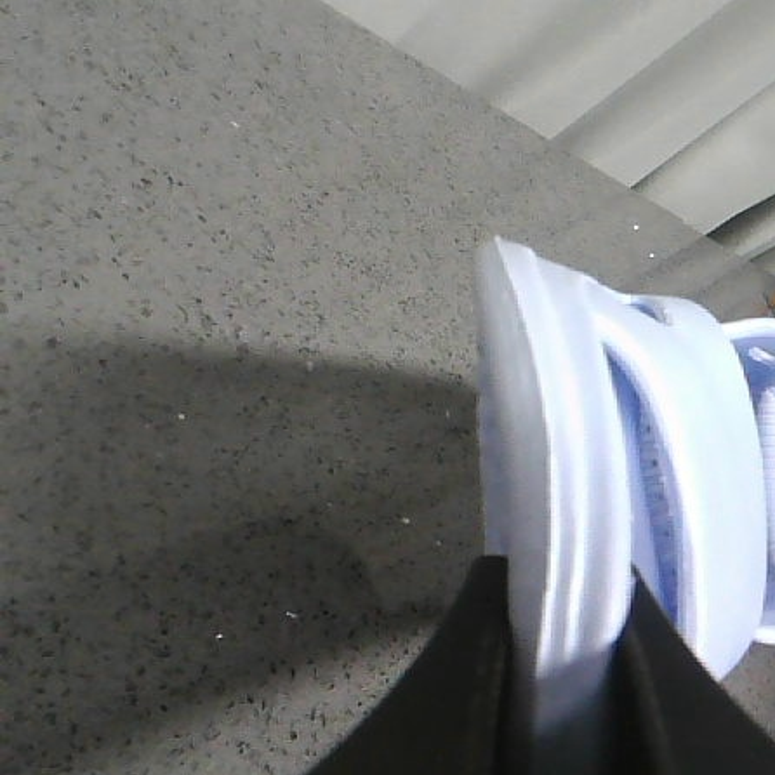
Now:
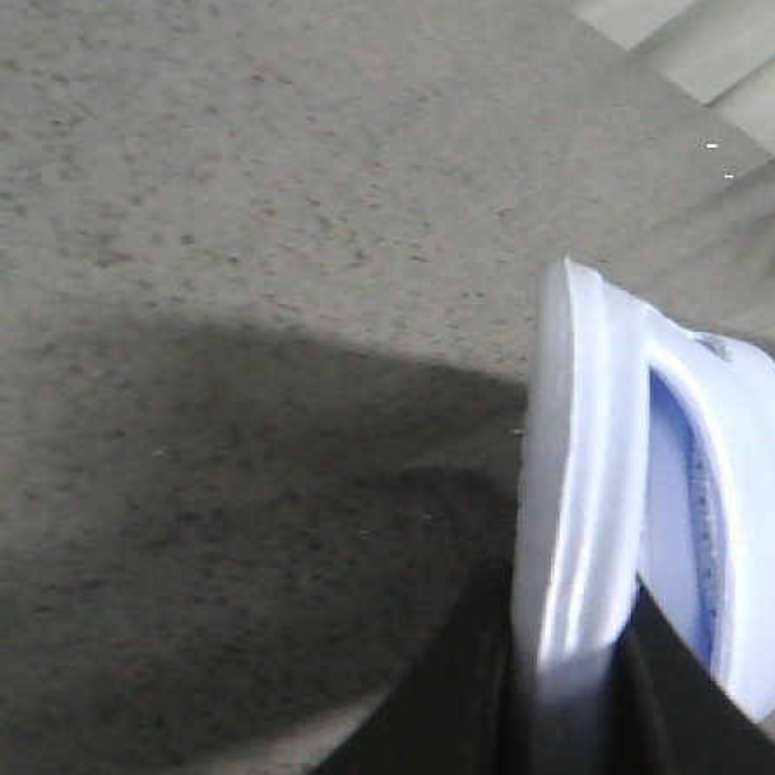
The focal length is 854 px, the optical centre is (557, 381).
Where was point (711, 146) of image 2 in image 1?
[637, 228]
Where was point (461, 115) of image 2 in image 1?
[369, 210]
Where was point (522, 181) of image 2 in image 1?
[432, 271]
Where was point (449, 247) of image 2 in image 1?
[350, 341]
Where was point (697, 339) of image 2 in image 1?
moved
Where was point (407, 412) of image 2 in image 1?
[296, 512]
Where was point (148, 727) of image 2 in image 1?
out of view
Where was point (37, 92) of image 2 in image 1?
out of view
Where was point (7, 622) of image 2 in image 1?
out of view
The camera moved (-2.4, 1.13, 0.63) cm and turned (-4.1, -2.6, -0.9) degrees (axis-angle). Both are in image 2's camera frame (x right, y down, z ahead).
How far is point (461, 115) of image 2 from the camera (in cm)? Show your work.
Match in image 1: (369, 210)
Lens distortion: small
Without the rotation = (369, 210) rotated by (4.1, 2.6, 0.9) degrees = (410, 145)
Parallax in x = 410 - 461 = -51 px
Pixels from centre = 410 - 557 = -147 px
Depth = (focal length * move right - pixels from centre * move ahead) / parallax = (854 * (-2.4) - (-147) * 0.63) / (-51) = (-2049.6 - (-92.61)) / (-51) = -1956.99 / (-51) = 38.4 cm
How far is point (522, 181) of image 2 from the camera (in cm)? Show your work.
Match in image 1: (432, 271)
Lens distortion: small
Without the rotation = (432, 271) rotated by (4.1, 2.6, 0.9) degrees = (472, 207)
Parallax in x = 472 - 522 = -50 px
Pixels from centre = 472 - 557 = -85 px
Depth = (focal length * move right - pixels from centre * move ahead) / parallax = (854 * (-2.4) - (-85) * 0.63) / (-50) = (-2049.6 - (-53.55)) / (-50) = -1996.05 / (-50) = 39.9 cm
